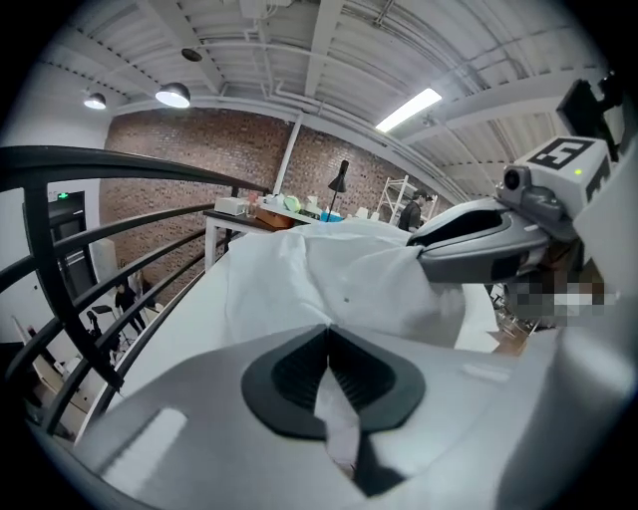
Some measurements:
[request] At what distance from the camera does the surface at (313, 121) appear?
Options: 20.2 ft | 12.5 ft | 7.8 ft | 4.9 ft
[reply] 7.8 ft
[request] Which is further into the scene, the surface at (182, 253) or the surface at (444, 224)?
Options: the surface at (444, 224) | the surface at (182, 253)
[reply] the surface at (182, 253)
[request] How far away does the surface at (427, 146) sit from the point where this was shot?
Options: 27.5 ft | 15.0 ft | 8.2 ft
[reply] 8.2 ft
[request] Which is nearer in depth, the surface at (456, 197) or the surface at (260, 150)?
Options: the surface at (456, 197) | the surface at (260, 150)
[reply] the surface at (260, 150)
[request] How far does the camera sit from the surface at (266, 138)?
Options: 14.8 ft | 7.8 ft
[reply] 7.8 ft
